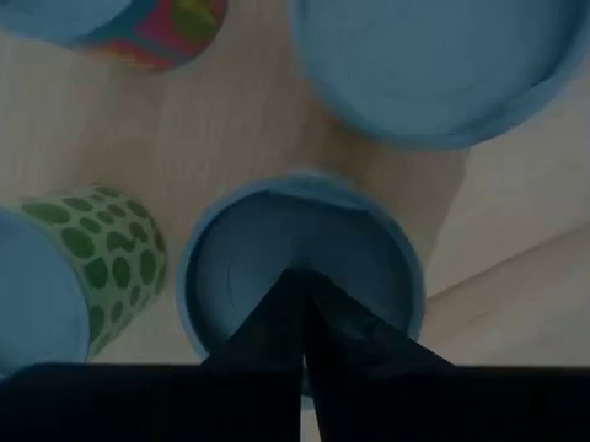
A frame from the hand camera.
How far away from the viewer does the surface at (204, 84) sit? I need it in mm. 149
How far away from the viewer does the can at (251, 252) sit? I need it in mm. 119
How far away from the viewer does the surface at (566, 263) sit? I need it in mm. 298
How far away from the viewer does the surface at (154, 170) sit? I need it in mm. 158
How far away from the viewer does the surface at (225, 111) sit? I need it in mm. 150
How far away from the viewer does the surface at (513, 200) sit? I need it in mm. 291
